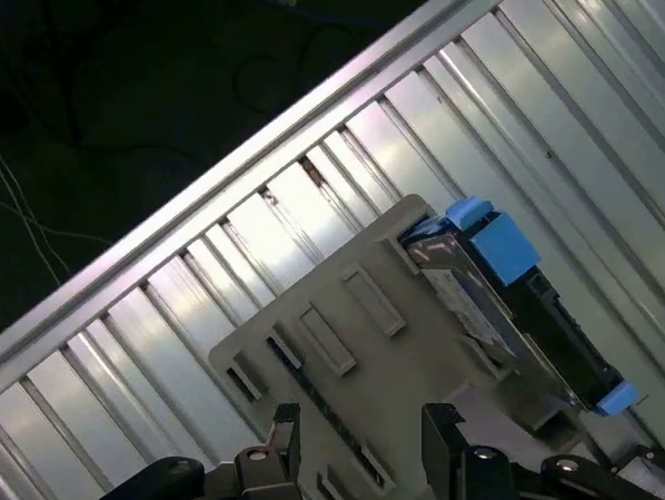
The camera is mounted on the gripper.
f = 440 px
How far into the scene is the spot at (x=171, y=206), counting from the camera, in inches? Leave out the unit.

13.7

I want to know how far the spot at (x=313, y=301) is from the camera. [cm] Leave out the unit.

33.9

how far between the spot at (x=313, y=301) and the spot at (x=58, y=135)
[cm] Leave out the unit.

117.2

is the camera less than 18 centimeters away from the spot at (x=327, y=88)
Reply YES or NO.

NO

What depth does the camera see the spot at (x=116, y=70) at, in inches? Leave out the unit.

46.8

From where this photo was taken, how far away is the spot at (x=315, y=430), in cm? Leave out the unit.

33.4

